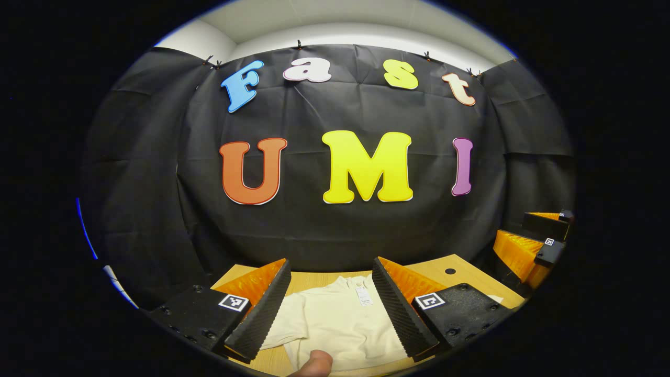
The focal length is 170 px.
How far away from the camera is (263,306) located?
2.64 inches

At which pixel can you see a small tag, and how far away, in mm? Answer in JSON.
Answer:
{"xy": [362, 296], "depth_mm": 447}

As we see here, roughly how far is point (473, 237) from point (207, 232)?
4.398ft

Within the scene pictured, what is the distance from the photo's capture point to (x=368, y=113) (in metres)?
0.590

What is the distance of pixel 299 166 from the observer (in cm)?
59.9

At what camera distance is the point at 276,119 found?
592mm

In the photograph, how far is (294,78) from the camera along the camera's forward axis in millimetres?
576

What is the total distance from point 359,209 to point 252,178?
43.8cm

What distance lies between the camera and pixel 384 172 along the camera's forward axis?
0.594m

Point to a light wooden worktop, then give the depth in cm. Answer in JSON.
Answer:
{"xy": [460, 269], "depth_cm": 50.1}

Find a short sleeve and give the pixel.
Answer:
(282, 324)

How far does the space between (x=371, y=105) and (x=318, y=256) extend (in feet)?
2.393

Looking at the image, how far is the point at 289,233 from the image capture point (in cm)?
61.5

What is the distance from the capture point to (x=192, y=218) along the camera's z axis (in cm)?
58.5

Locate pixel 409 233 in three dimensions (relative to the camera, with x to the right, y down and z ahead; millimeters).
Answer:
(311, 191, 628)

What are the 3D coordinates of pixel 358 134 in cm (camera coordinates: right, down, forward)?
(9.1, -24.7, 59.1)

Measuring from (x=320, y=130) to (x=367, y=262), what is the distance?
2.064 feet
